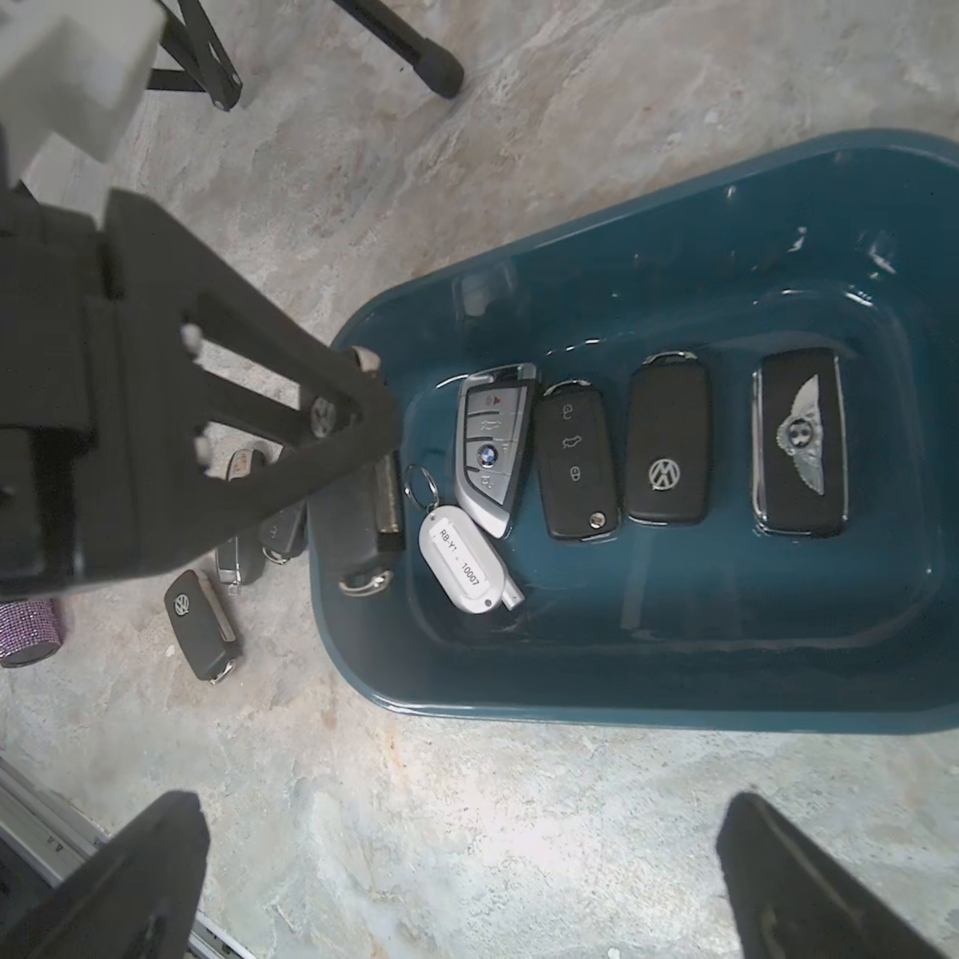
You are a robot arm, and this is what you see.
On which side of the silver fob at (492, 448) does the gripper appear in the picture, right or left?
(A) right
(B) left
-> (B)
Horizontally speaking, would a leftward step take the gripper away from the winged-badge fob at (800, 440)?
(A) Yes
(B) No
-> (A)
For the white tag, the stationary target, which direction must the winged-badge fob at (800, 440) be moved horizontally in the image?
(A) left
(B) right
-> (A)
